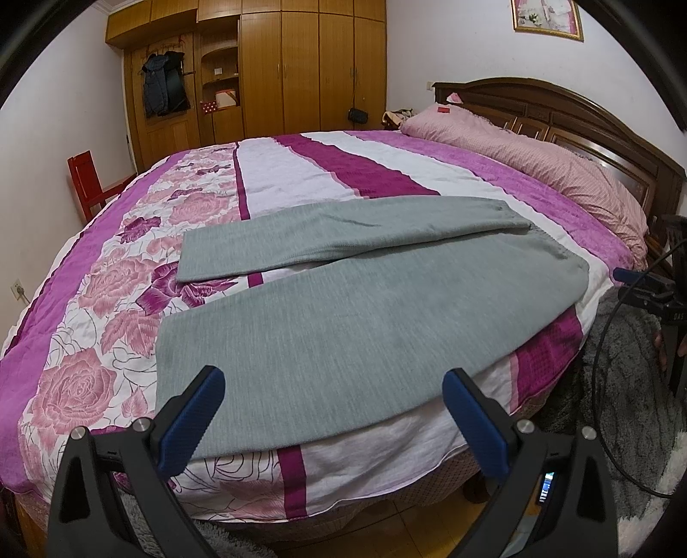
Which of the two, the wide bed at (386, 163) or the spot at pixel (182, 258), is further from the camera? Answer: The wide bed at (386, 163)
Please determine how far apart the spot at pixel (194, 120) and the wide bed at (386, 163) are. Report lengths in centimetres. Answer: Approximately 288.9 centimetres
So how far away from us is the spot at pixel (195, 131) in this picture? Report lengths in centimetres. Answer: Approximately 237.6 centimetres
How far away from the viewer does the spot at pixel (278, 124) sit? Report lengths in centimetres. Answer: Approximately 227.8 centimetres
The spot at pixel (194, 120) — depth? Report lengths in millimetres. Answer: Approximately 2285 millimetres
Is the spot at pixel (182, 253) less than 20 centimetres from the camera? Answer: No
